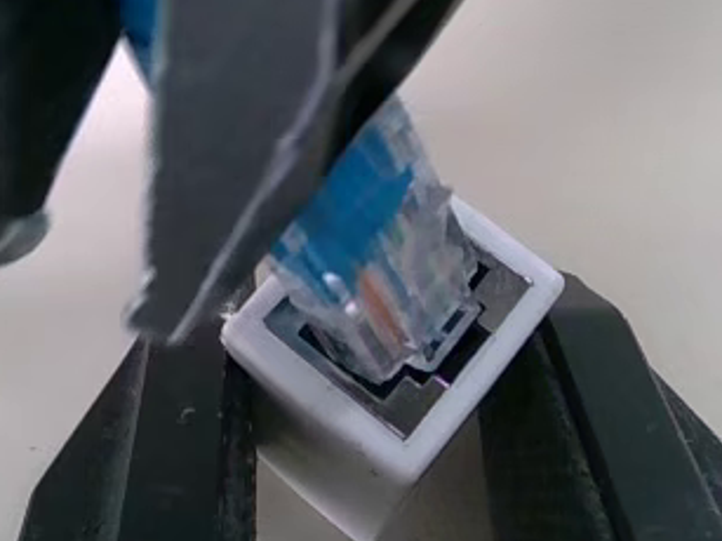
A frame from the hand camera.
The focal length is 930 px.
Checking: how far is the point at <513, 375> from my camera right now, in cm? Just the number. 8.3
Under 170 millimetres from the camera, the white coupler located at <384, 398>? Yes
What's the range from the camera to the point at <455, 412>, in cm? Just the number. 7.6
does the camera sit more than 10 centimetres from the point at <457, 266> No
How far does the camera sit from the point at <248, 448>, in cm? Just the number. 7.9
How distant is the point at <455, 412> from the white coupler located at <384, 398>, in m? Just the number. 0.006
